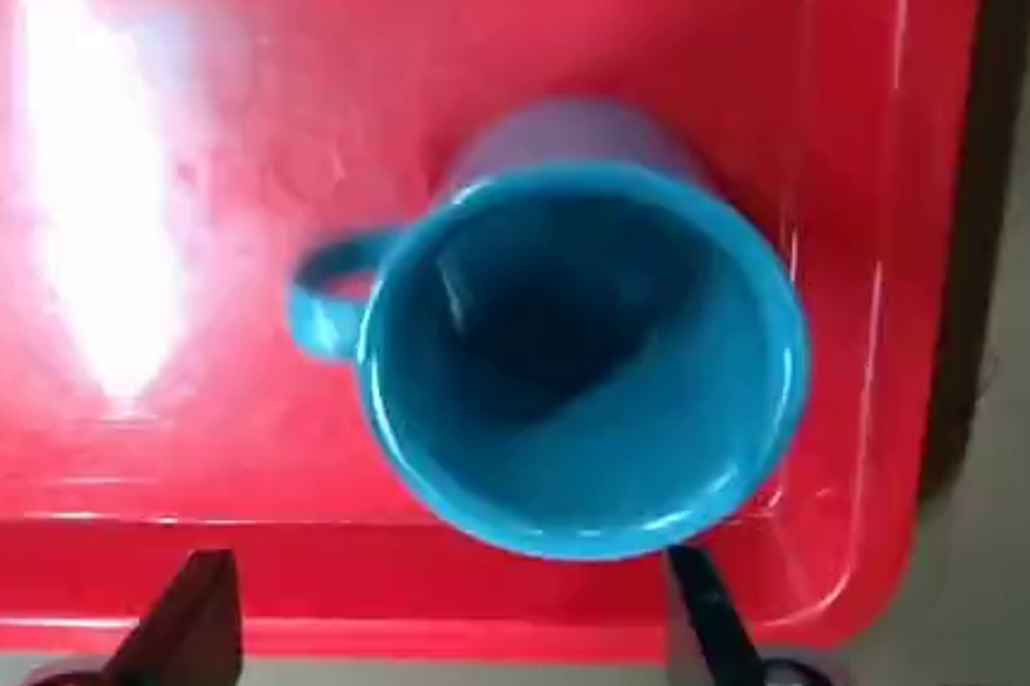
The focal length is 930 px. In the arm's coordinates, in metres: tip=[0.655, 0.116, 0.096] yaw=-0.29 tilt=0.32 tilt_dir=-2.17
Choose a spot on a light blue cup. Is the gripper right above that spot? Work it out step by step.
Light blue cup: pixel (577, 344)
Spot straight below the gripper: (487, 425)
Error right in the image ≈ 0.018 m
Error up in the image ≈ -0.002 m
Image right, in the arm's axes = (cos(yaw), sin(yaw)) = (cos(-0.29), sin(-0.29)) = (0.958, -0.286)
Image up, in the arm's axes = (-sin(yaw), cos(yaw)) = (0.286, 0.958)
Move = error right * image right + error up * image up = 0.018 * (0.958, -0.286) + (-0.002) * (0.286, 0.958) = (0.017, -0.007) m
Target = tip + move = (0.655, 0.116) + (0.017, -0.007) = (0.672, 0.109) m
Length of the move = sqrt(0.017^2 + (-0.007)^2) = 0.018 m
Lined up (within 0.02 m)? 0.018 < 0.02, so yes
